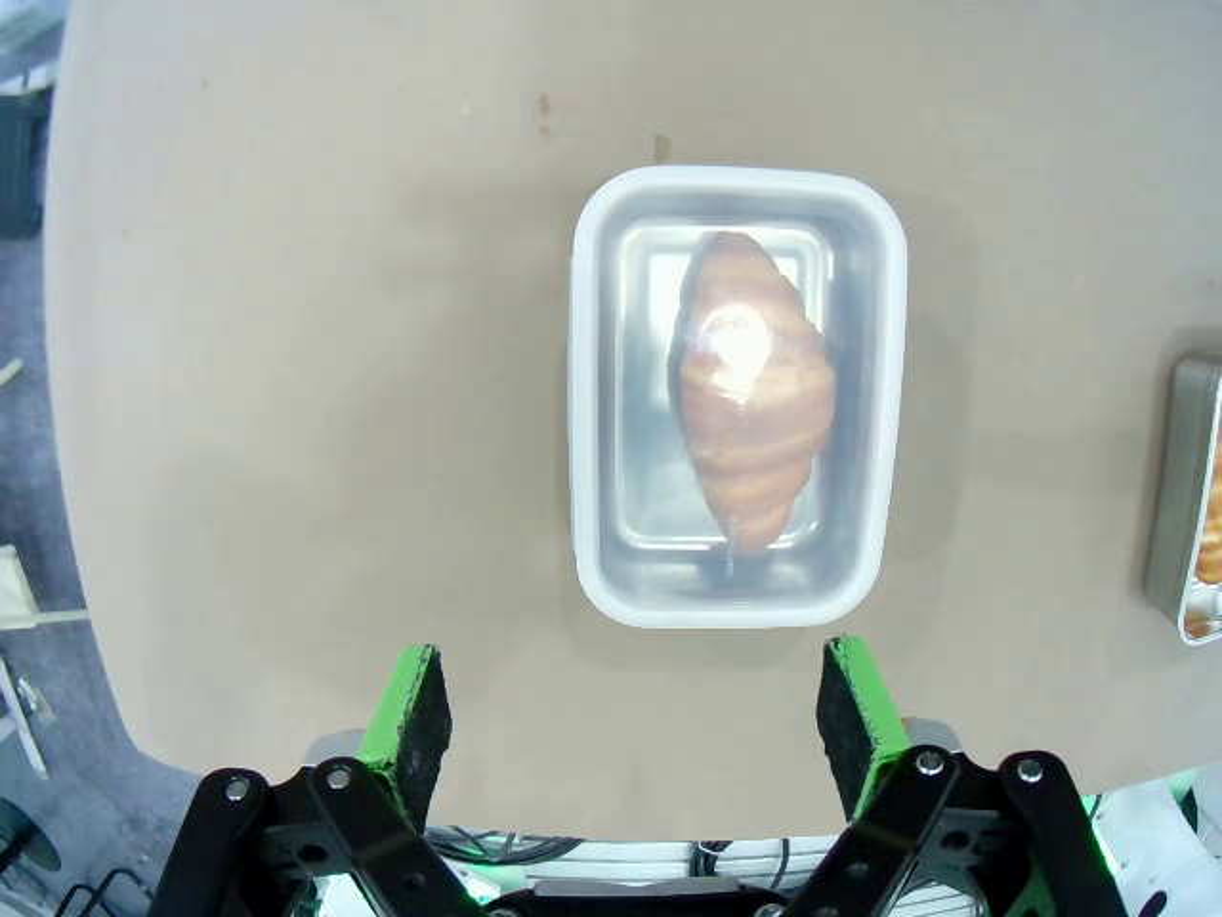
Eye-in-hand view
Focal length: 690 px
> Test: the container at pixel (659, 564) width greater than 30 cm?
No.
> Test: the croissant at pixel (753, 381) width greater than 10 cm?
No.
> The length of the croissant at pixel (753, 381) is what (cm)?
13.1 cm.
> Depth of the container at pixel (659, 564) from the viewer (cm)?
35.1 cm.
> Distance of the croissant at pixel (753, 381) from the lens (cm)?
28.0 cm.
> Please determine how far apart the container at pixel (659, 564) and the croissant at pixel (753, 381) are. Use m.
0.116 m.
